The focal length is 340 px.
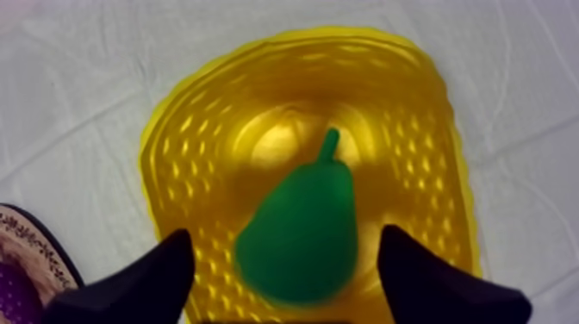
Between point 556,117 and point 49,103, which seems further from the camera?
point 49,103

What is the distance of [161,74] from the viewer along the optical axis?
280mm

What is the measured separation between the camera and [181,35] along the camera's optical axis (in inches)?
10.94

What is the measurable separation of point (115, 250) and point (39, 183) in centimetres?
12.9

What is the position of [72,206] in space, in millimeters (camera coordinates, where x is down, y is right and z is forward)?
(45, -237, 291)

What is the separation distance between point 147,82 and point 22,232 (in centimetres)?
23.9

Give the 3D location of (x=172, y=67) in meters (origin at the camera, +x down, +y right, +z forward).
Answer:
(-0.087, -0.114, 0.279)

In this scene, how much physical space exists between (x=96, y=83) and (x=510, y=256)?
0.435 m

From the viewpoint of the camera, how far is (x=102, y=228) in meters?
0.289

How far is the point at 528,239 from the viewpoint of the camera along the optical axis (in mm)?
258

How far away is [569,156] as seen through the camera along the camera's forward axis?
0.253 metres

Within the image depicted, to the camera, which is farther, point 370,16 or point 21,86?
point 21,86

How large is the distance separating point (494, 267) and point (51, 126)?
47.3cm

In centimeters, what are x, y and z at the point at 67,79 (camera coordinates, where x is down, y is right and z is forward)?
(-9.0, -24.8, 28.9)

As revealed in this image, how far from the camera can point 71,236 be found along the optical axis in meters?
0.292

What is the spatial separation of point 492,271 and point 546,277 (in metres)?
0.073

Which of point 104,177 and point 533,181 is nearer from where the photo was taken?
point 533,181

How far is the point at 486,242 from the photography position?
0.262 meters

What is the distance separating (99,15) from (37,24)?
4.28 inches

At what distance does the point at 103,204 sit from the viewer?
0.944 feet

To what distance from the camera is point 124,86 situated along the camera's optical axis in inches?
11.15
